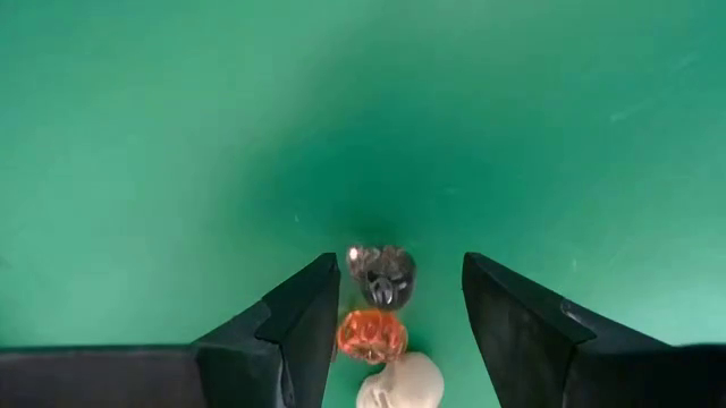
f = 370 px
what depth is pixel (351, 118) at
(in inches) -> 4.4 in
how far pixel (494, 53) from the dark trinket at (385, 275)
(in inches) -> 2.9 in
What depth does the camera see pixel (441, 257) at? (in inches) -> 4.8 in
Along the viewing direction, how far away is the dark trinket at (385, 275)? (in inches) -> 4.6 in
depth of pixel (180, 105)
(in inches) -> 4.2 in
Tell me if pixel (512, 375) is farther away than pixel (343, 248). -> no
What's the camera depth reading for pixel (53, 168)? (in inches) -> 4.4 in
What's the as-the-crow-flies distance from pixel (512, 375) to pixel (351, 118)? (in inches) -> 3.1 in
